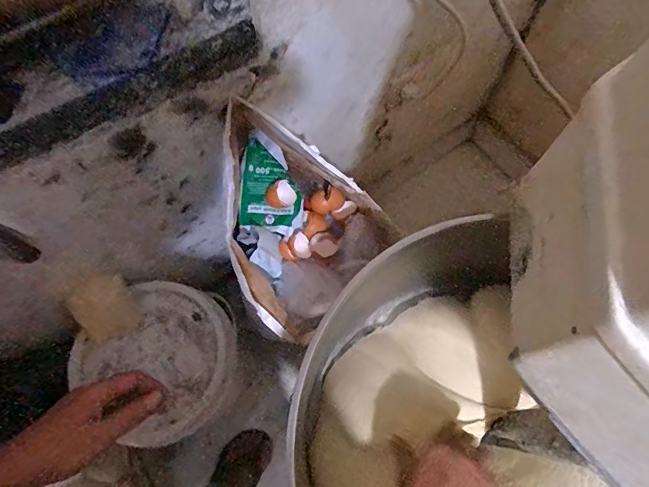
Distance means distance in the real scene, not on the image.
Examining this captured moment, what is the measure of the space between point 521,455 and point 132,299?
0.733 m

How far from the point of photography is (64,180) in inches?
22.98

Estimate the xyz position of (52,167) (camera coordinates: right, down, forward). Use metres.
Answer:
(-0.359, -0.100, 0.563)

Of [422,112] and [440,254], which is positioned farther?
[422,112]

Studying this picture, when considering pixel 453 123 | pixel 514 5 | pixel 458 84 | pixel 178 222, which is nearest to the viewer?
pixel 178 222

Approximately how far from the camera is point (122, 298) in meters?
0.849

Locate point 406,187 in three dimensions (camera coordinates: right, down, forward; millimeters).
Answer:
(251, -172, 1310)

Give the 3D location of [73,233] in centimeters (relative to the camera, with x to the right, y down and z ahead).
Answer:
(-38.9, -1.5, 66.2)

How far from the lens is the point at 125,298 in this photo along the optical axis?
855 millimetres

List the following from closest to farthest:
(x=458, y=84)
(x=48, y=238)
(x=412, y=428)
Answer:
(x=412, y=428) < (x=48, y=238) < (x=458, y=84)

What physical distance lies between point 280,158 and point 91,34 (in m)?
0.309

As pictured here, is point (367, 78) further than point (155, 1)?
Yes

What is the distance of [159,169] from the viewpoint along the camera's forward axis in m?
0.671

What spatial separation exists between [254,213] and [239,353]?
33.0 cm

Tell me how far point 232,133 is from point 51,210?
0.903ft

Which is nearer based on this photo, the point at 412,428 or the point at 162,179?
the point at 412,428

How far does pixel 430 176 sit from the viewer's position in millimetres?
1332

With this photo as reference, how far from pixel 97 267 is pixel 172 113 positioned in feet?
1.129

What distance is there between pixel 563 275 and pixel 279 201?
442 mm

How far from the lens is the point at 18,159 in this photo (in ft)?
1.772

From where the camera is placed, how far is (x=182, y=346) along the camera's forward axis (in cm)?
83.6

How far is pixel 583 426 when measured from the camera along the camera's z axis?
0.930 ft

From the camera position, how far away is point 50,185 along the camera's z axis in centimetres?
57.8
